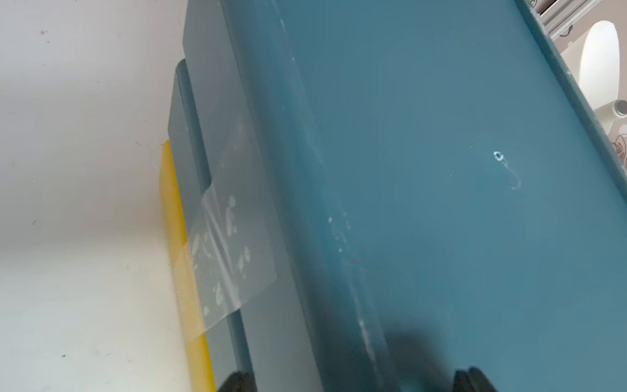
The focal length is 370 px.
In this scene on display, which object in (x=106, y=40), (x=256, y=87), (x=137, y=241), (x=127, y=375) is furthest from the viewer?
(x=106, y=40)

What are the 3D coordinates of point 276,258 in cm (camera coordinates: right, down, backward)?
(-1.0, 1.6, -10.9)

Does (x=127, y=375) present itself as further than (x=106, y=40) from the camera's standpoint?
No

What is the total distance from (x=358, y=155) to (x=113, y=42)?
324mm

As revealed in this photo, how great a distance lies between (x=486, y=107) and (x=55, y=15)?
367 mm

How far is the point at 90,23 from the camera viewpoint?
1.149ft

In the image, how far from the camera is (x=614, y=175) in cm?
17.6

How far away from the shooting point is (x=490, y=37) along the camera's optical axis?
7.14 inches

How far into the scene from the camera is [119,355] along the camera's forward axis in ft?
0.876

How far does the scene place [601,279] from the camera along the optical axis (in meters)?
0.142

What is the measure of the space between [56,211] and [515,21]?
0.325 m

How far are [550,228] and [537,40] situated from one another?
118 millimetres

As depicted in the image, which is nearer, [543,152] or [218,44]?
[218,44]

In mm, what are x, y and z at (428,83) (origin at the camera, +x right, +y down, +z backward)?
(48, -44, -147)

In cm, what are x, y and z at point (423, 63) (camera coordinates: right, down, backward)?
(4.7, -5.3, -15.1)

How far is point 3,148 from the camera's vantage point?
28.8cm

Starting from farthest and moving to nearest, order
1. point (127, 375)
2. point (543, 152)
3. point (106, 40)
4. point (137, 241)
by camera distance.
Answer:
point (106, 40)
point (137, 241)
point (127, 375)
point (543, 152)

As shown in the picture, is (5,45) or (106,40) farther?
(106,40)

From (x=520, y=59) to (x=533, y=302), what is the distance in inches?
4.92

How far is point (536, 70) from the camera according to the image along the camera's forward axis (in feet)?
0.612

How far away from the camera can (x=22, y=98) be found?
1.002 ft

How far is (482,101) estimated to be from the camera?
15.7 cm

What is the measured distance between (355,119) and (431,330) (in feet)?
0.217
